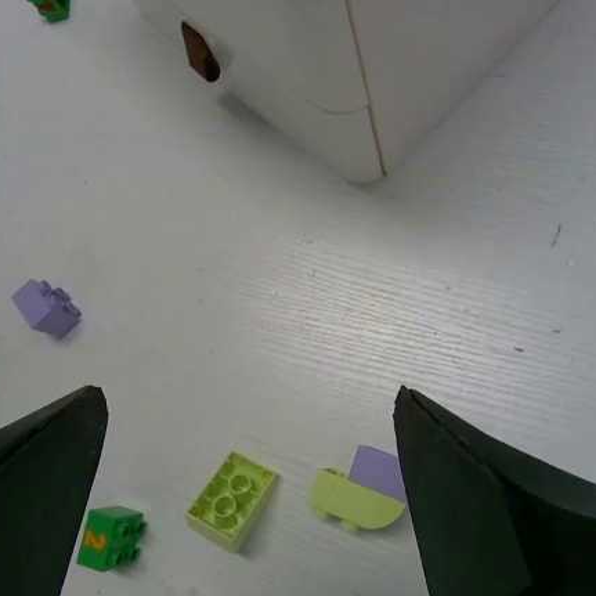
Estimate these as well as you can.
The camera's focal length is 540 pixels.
Operator: Give me the fingertip distance to the lime brick at 233,499.
Robot: 6.8 inches in a straight line.
